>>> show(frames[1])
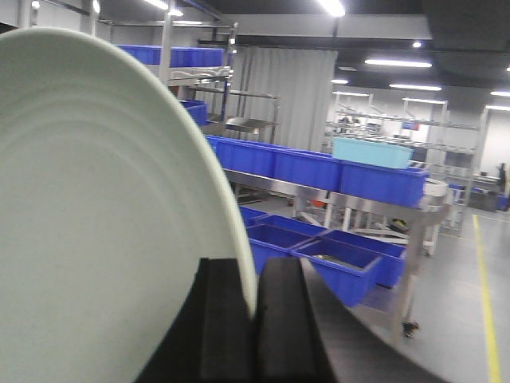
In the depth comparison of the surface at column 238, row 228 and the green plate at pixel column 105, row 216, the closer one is the surface at column 238, row 228.
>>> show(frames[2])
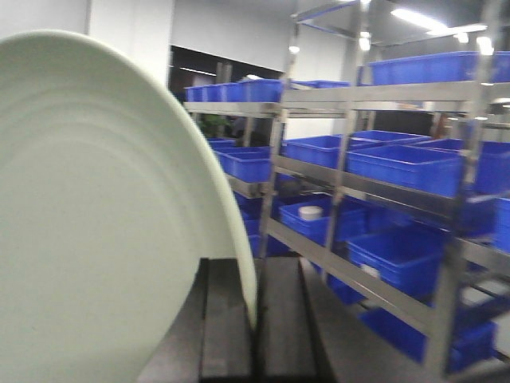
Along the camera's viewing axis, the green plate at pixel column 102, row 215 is 0.158 m out.
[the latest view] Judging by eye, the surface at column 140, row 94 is 0.141 m from the camera.
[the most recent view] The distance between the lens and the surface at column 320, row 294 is 0.095 m.
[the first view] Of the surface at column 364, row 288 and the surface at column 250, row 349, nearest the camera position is the surface at column 250, row 349.
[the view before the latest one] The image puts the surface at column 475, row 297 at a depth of 2.962 m.
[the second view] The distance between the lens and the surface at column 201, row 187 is 0.134 m.
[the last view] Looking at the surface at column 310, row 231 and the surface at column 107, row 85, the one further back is the surface at column 310, row 231.
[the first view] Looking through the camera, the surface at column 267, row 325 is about 0.085 m away.
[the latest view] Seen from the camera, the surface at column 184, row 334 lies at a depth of 0.082 m.
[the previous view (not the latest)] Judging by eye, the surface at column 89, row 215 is 0.165 m from the camera.
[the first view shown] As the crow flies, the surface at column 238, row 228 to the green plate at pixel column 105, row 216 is 0.073 m.
